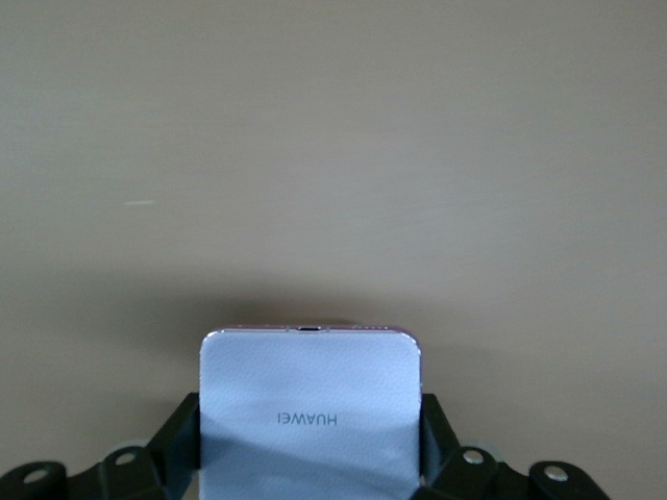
Query: So how far away from us is point (571, 328) in this picture?
A. 19.2 centimeters
B. 36.6 centimeters
Result: A
Query: Where along the depth axis is point (627, 49), counting from the camera?
A. 19.2 centimeters
B. 10.1 centimeters
Result: A
Query: I'd like the distance from the camera to point (379, 288).
A. 163.5 centimeters
B. 79.7 centimeters
C. 38.8 centimeters
D. 18.9 centimeters
Result: D
Query: Let me check the distance from point (149, 118) to point (24, 127).
A. 3.6 centimeters
B. 5.7 centimeters
C. 14.6 centimeters
D. 9.1 centimeters
Result: B
Query: Let me know the depth of point (149, 118).
A. 18.6 centimeters
B. 9.5 centimeters
C. 36.3 centimeters
D. 4.9 centimeters
Result: A
Query: Roughly how far is point (20, 19) from point (627, 49) in the actual scene?
A. 16.8 centimeters
B. 28.5 centimeters
Result: B
Query: Between point (379, 288) and point (71, 231), what's the distance?
A. 14.5 centimeters
B. 23.7 centimeters
Result: A
